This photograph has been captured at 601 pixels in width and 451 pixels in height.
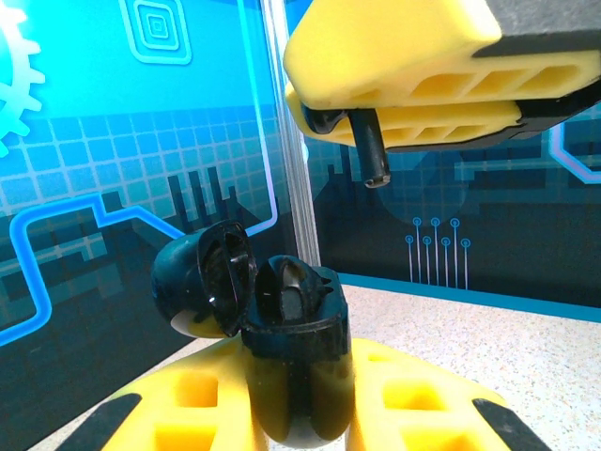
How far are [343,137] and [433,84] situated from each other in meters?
0.029

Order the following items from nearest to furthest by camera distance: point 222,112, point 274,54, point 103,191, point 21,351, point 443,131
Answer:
point 443,131, point 21,351, point 103,191, point 222,112, point 274,54

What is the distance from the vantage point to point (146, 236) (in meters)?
0.586

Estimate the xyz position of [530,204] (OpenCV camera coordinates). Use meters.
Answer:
(0.383, -0.034, 0.605)

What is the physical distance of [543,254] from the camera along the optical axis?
24.14 inches

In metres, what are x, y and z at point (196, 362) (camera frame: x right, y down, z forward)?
(-0.022, 0.029, 0.077)

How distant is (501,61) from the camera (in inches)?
2.60

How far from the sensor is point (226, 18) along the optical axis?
0.699 metres

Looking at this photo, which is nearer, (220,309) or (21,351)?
(220,309)

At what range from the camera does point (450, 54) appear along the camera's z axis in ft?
0.205

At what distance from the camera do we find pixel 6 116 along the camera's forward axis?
1.440 feet

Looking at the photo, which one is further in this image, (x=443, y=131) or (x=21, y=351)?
(x=21, y=351)

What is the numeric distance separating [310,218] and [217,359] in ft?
2.611

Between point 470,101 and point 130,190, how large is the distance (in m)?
0.568

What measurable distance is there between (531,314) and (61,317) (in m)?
0.703

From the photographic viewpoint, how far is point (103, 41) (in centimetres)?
52.5

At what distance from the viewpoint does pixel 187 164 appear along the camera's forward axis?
0.643 m

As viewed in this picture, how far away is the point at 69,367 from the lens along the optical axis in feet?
1.637

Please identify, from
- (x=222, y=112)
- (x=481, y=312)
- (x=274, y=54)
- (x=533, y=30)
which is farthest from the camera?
(x=274, y=54)

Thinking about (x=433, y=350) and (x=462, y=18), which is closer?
(x=462, y=18)

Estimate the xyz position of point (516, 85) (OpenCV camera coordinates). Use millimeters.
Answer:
(46, -30, 77)

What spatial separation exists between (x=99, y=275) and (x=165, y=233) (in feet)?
0.405

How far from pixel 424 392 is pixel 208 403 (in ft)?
0.141
